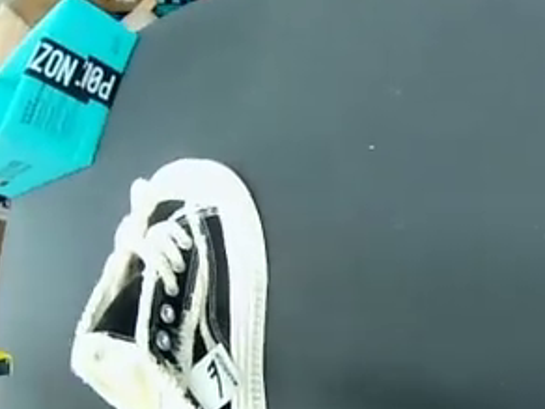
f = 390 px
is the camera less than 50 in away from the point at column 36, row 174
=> Yep
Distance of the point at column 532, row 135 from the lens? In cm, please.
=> About 21.2 cm from the camera.
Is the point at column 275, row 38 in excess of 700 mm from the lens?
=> Nope
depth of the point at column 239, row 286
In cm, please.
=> The depth is 26.5 cm.
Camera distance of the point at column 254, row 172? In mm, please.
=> It's about 321 mm away.
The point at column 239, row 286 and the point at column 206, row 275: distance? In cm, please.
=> I'd say 2.7 cm.
